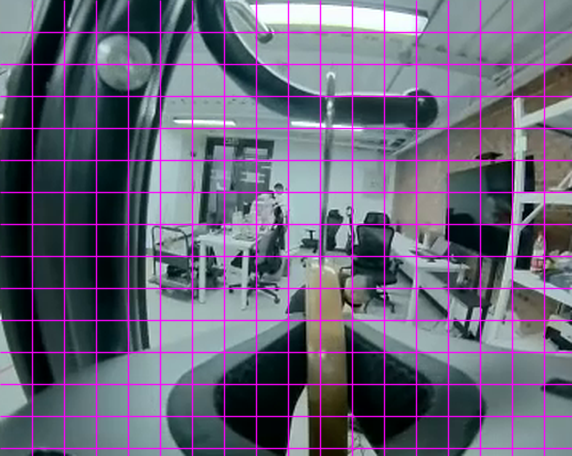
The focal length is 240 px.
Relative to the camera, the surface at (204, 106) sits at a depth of 4.14 m.
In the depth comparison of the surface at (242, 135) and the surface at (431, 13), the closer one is the surface at (431, 13).
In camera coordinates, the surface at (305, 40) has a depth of 1.87 m.
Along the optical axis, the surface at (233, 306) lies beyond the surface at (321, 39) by 0.90 m.
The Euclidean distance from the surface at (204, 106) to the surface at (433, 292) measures 4.95 m.
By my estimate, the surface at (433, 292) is 2.98 m from the camera.
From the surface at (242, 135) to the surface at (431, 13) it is 4.05 m.
